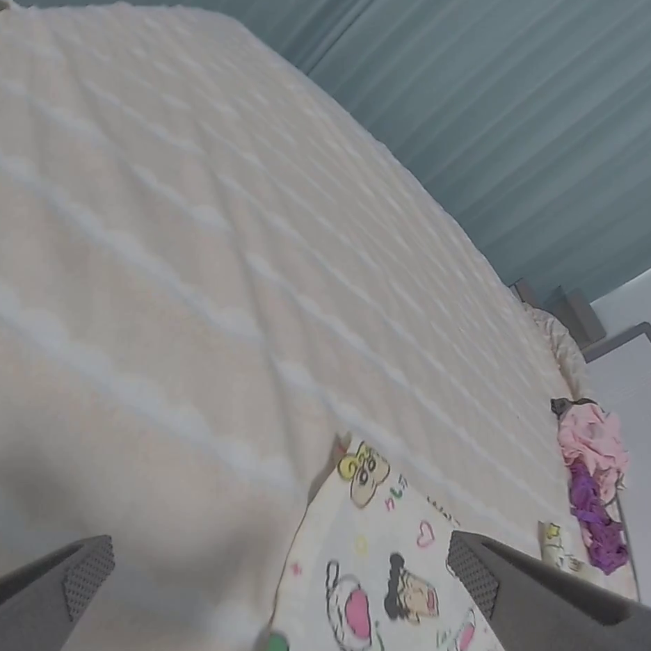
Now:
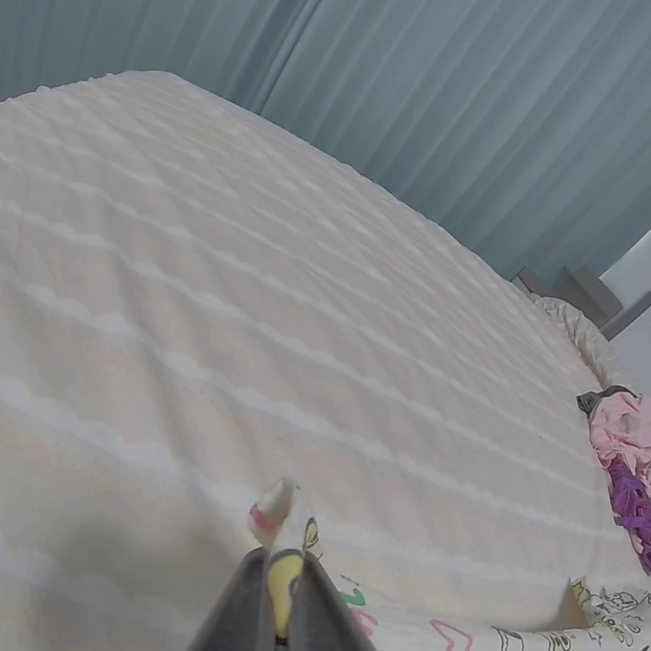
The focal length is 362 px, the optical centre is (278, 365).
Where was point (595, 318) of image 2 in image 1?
[578, 338]
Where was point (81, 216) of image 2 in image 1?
[173, 123]
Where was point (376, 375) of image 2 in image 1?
[399, 320]
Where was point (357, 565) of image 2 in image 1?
[382, 456]
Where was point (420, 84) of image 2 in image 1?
[464, 85]
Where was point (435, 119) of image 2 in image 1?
[471, 120]
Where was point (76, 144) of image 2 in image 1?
[160, 61]
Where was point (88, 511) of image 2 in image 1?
[188, 353]
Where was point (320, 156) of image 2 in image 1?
[360, 129]
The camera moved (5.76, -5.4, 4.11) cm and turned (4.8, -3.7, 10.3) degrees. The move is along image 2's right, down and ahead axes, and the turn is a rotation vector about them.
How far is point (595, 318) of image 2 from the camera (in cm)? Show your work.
Match in image 1: (578, 338)
Lens distortion: too large to triangulate
Depth: about 131.3 cm
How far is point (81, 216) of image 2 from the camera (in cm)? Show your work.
Match in image 1: (173, 123)
Lens distortion: too large to triangulate
Depth: about 28.7 cm
